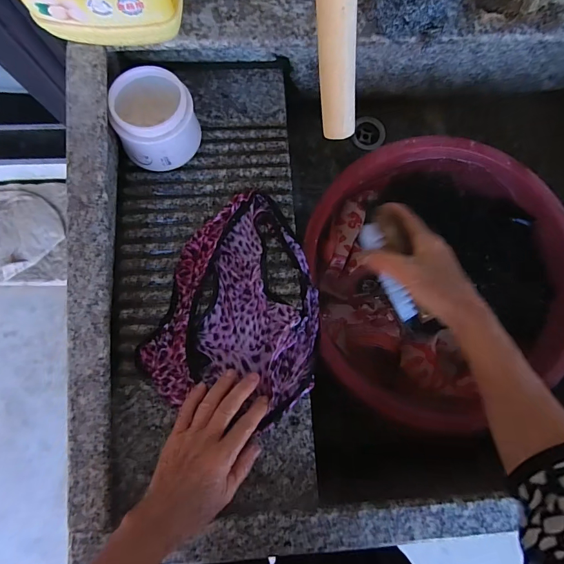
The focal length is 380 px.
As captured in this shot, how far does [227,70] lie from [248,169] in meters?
0.159

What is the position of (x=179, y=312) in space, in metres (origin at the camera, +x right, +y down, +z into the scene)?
(-0.118, 0.035, 0.434)

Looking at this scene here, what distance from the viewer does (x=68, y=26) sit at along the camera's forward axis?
0.359m

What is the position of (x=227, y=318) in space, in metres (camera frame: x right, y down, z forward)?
(-0.063, 0.041, 0.439)

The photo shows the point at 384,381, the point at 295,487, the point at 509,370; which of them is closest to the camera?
the point at 509,370

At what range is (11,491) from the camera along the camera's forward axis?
3.838 ft

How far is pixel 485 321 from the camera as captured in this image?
13.14 inches

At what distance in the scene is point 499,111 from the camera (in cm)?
66.8

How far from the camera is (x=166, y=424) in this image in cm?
41.2

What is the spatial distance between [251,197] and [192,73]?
0.213 m

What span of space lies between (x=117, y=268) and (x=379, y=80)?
0.481m

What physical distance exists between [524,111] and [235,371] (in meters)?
0.673

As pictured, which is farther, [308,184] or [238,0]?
[308,184]

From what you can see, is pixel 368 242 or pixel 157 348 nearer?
pixel 368 242

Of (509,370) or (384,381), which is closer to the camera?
(509,370)

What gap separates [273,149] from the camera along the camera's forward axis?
0.495m

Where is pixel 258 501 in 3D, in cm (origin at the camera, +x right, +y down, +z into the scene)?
(-2.5, 22.6, 40.2)

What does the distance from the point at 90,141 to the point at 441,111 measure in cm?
54.6

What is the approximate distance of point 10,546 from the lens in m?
1.176

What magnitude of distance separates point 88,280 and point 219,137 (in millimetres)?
252

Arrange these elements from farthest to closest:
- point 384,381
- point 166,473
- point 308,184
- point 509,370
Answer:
point 308,184, point 384,381, point 166,473, point 509,370

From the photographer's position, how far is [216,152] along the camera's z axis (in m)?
0.490

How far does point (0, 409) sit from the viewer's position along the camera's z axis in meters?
1.124
